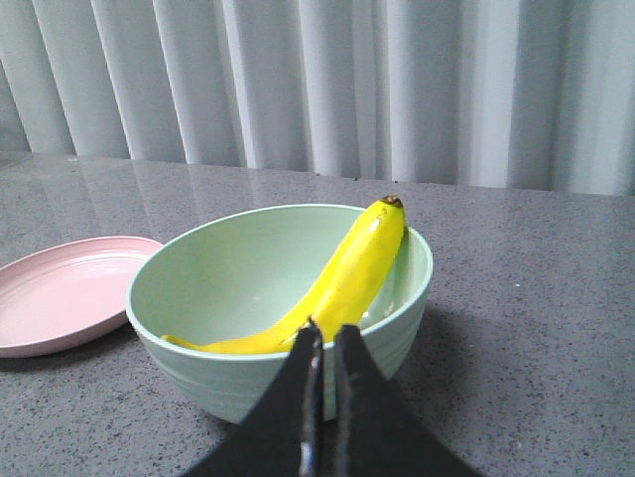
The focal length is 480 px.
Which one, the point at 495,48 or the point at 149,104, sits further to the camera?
the point at 149,104

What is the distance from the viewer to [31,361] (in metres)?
0.407

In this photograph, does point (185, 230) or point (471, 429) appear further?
point (185, 230)

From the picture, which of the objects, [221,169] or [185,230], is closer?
[185,230]

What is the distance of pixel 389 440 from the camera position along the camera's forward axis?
0.070 m

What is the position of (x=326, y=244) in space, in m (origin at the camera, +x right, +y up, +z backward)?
(0.005, -0.014, -0.402)

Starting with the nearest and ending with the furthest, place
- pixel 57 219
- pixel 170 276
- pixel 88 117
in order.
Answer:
pixel 170 276
pixel 57 219
pixel 88 117

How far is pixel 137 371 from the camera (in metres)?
0.382

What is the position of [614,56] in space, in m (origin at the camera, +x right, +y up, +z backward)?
(0.335, 0.196, -0.560)

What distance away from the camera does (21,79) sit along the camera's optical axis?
100.3 centimetres

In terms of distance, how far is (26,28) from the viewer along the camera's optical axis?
947 millimetres

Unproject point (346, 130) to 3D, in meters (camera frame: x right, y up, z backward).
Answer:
(0.040, 0.152, -0.758)

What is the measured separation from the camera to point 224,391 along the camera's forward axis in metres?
0.250

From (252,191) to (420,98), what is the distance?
0.923ft

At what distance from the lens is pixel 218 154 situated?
90.2 centimetres

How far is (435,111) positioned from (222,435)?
0.518 meters

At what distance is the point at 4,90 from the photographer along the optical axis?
105.8 centimetres

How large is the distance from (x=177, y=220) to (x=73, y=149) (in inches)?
20.86

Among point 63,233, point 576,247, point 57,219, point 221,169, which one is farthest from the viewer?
point 221,169

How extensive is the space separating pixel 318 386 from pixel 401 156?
653mm

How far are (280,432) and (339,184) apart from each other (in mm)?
675

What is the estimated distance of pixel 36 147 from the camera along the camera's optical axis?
1080mm

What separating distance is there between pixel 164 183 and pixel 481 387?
2.132ft
